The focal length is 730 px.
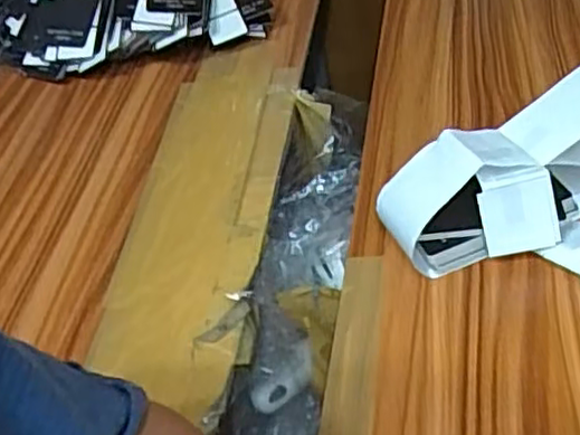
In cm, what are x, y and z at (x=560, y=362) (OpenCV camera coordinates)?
(15.2, 8.2, 40.7)

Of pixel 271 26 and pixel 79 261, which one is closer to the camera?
pixel 79 261

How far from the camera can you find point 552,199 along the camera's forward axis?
0.44 metres

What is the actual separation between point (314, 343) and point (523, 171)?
20.3 cm

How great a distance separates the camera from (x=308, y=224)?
0.58 meters

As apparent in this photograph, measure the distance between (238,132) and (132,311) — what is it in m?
0.19

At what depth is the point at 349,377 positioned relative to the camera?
0.43 metres

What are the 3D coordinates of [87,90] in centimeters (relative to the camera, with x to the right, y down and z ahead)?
(-18.8, -12.1, 70.7)

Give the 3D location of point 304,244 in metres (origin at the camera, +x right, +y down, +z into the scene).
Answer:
(0.012, 0.021, 0.592)

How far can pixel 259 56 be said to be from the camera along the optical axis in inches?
27.72

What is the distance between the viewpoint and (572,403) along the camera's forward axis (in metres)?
0.39

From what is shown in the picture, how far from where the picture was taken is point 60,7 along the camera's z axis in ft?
2.38

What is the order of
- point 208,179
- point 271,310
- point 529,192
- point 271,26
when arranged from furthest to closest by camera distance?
point 271,26 > point 208,179 > point 271,310 > point 529,192

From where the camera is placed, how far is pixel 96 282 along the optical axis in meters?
0.52

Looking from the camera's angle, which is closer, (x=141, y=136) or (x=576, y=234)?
(x=576, y=234)

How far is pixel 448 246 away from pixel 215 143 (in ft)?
0.76

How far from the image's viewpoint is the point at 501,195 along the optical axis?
0.44 meters

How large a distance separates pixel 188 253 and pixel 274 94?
188 millimetres

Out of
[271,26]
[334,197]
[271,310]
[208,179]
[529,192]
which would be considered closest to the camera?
[529,192]

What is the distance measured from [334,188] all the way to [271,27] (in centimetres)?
18.4

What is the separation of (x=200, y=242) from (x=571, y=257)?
25.2 centimetres

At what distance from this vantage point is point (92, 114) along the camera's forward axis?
684mm

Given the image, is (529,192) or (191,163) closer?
(529,192)
